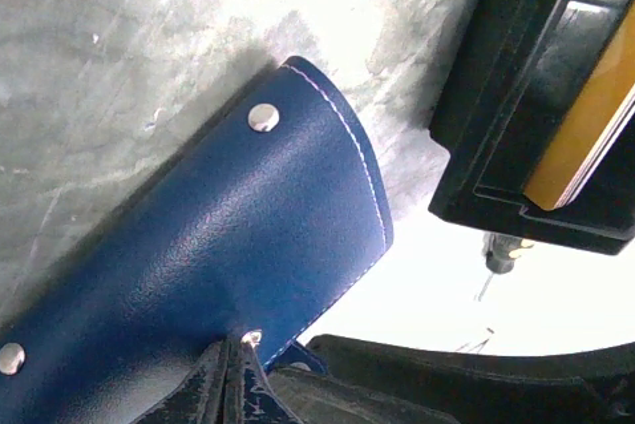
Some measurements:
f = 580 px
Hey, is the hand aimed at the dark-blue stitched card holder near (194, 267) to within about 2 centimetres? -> No
